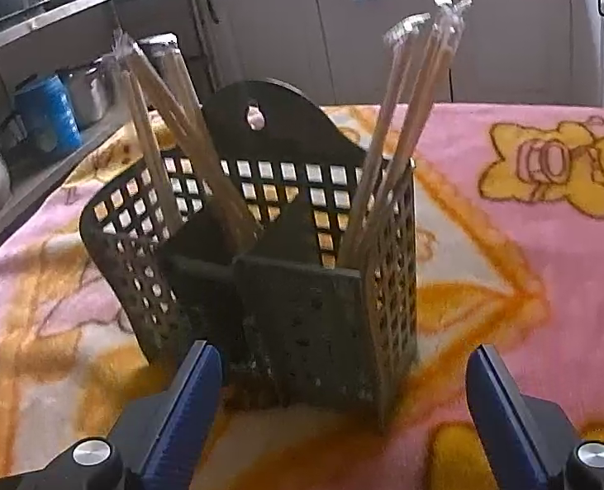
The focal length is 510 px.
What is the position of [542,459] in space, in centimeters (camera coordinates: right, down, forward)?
(4.0, 3.7, 7.3)

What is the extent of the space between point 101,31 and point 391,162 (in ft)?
6.039

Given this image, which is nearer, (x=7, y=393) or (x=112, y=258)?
(x=112, y=258)

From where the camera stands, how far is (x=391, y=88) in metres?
0.196

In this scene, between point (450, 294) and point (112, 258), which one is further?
point (450, 294)

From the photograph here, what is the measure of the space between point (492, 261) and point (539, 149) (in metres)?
0.184

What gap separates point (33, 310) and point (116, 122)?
1.005 meters

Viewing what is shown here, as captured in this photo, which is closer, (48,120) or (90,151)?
(48,120)

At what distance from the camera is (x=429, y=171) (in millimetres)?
457

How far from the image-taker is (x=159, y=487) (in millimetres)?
78

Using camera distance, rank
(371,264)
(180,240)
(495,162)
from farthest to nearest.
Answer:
(495,162)
(180,240)
(371,264)

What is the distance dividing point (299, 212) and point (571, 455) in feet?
0.680

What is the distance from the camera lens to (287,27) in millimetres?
1607

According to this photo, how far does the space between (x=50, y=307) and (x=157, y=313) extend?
174 mm

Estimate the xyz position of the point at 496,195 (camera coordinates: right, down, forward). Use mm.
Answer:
(164, -42, 405)

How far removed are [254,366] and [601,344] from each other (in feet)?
0.677

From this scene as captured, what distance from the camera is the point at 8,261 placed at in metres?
0.481

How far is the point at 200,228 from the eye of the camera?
26.9 cm

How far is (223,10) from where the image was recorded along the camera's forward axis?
1623 millimetres

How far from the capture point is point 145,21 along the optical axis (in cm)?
170.7

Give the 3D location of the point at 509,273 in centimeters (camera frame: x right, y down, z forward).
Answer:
(14.1, 2.0, 32.7)

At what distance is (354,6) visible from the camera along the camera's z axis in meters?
1.497

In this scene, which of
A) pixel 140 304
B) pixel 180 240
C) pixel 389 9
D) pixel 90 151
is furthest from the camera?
pixel 389 9
